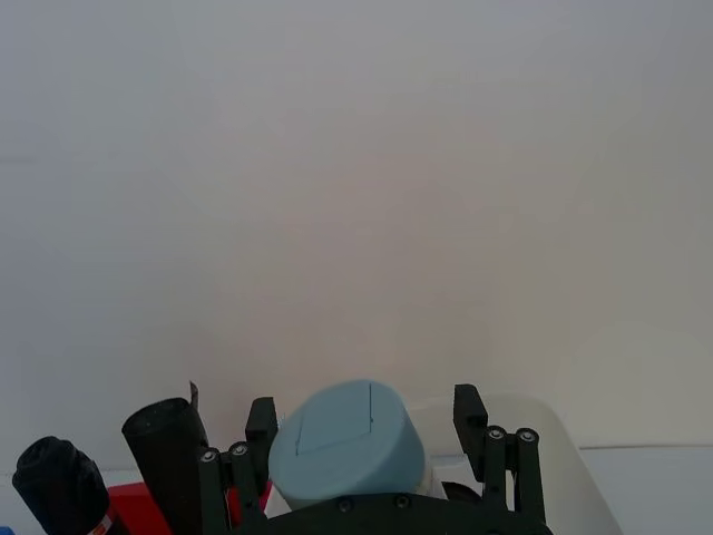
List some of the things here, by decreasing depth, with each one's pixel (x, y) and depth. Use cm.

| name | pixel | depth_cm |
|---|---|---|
| red box | [140, 515] | 37.7 |
| black cylindrical tube | [164, 438] | 29.5 |
| black cylindrical tube | [62, 487] | 29.3 |
| light blue capped bottle | [357, 437] | 11.4 |

